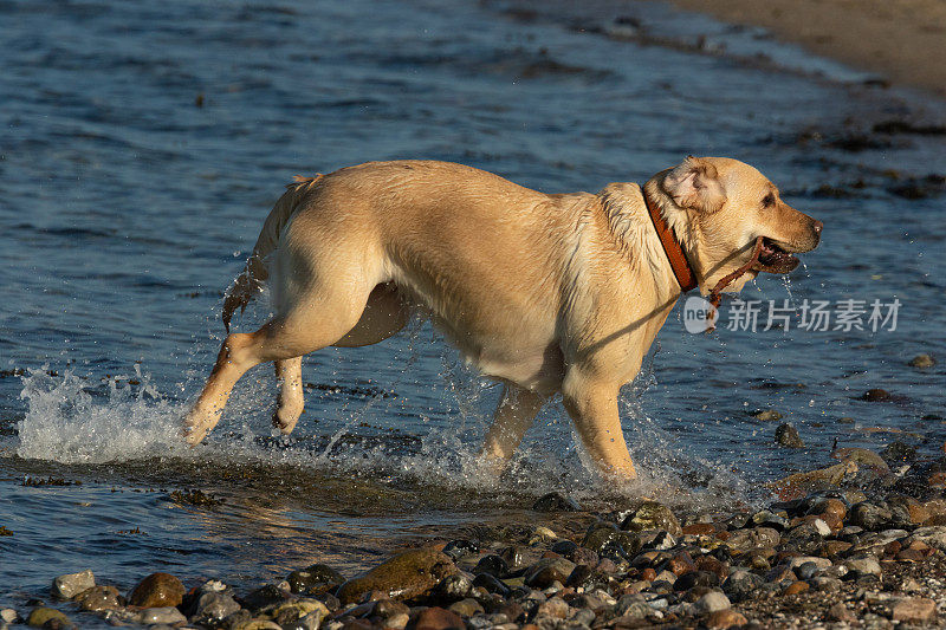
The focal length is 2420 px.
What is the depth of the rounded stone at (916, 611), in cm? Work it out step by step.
Opposite edges: (891, 609), (936, 609)
True span ≈ 16.5 cm
Span in pixels = 936 − 891 = 45 px
Depth = focal length × true span ÷ span in pixels = 2420 × 16.5 ÷ 45 = 887.3 cm
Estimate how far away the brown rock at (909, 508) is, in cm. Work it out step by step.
Opposite edges: (890, 510), (930, 513)
True span ≈ 19.8 cm
Span in pixels = √((930 − 890)² + (513 − 510)²) = 40 px
Depth = focal length × true span ÷ span in pixels = 2420 × 19.8 ÷ 40 = 1197.9 cm
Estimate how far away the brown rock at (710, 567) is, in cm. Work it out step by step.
Opposite edges: (698, 559), (728, 575)
True span ≈ 14.4 cm
Span in pixels = √((728 − 698)² + (575 − 559)²) = 34 px
Depth = focal length × true span ÷ span in pixels = 2420 × 14.4 ÷ 34 = 1024.9 cm
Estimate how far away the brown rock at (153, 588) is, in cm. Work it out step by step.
Opposite edges: (131, 592), (185, 590)
True span ≈ 20.9 cm
Span in pixels = √((185 − 131)² + (592 − 590)²) = 54 px
Depth = focal length × true span ÷ span in pixels = 2420 × 20.9 ÷ 54 = 936.6 cm
